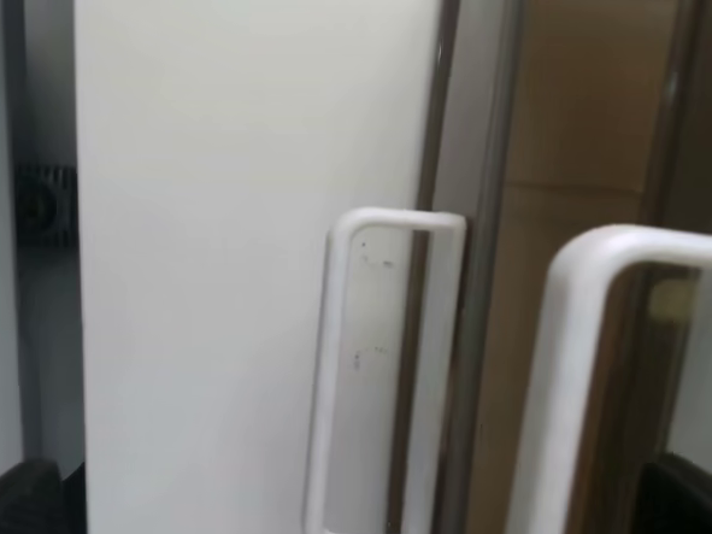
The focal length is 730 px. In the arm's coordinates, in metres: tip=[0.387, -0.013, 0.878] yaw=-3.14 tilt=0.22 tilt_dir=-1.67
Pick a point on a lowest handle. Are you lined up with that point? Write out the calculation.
Lowest handle: pixel (377, 386)
Where the gripper would land: (312, 298)
Gap right in the picture ≈ 0.025 m
Gap up in the picture ≈ -0.034 m
Picture right, in the arm's axes = (cos(yaw), sin(yaw)) = (cos(-3.14), sin(-3.14)) = (-1.000, -0.002)
Picture up, in the arm's axes = (-sin(yaw), cos(yaw)) = (0.002, -1.000)
Move = gap right · picture right + gap up · picture up = 0.025 · (-1.000, -0.002) + (-0.034) · (0.002, -1.000) = (-0.025, 0.034) m
Target = tip + move = (0.387, -0.013) + (-0.025, 0.034) = (0.362, 0.021) m
Distance to move = √((-0.025)² + 0.034²) = 0.042 m
Lined up (within 0.02 m)? 0.042 ≥ 0.02, so no
